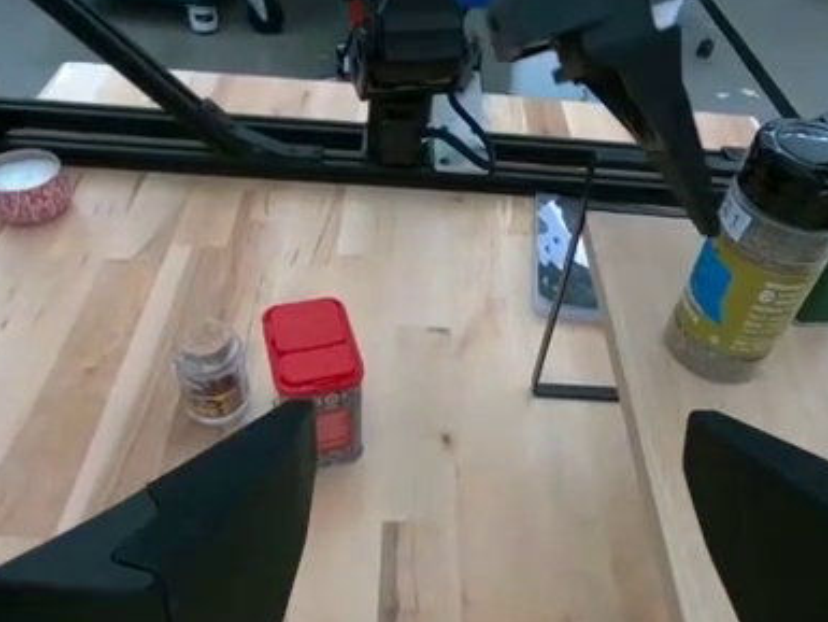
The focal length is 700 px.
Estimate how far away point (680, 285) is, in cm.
34.8
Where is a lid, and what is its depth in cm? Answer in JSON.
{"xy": [811, 171], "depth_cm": 23.6}
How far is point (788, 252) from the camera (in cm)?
25.2
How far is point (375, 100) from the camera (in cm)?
58.2
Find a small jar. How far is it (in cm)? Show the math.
Pixel: (209, 356)
Edges: (180, 377), (244, 369)
Apparent size = sqrt((244 - 180)^2 + (377 - 369)^2) = 64 px
Actual size: about 3.7 cm
Distance = focal length * actual size / apparent size = 700 * 3.7 / 64 = 40.5 cm
